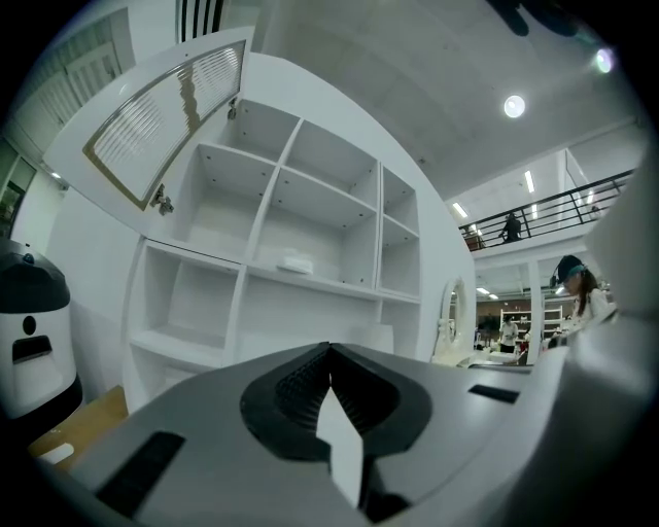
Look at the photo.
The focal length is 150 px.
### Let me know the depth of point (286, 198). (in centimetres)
58.8

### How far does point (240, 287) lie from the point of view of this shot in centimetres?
34.5

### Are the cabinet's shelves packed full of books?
No, the shelves are almost empty.

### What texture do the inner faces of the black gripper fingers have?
Ridged

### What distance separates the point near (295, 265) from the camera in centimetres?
39.7

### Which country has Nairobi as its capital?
Nairobi is the capital of Kenya.

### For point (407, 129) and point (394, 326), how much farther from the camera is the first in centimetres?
237.9

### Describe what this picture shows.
A wide-angle view over a dark gripper shows a white shelving cabinet with an open door in a bright indoor space, with people and a railed upper level in the background.

